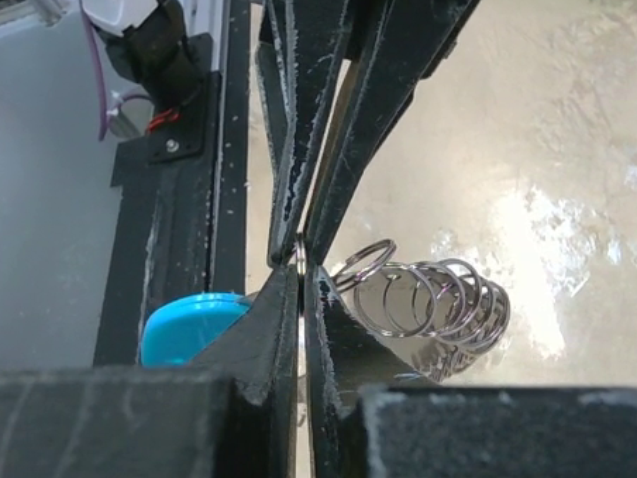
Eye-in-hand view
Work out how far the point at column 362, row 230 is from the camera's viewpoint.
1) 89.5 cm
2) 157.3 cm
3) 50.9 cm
3
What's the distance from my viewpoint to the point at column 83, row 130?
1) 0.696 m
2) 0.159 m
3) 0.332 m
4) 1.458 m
1
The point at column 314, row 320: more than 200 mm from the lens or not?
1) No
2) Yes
1
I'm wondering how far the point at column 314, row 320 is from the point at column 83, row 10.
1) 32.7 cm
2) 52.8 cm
2
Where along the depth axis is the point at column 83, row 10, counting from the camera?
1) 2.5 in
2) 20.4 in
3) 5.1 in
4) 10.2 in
2
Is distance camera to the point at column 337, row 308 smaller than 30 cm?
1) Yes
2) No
1
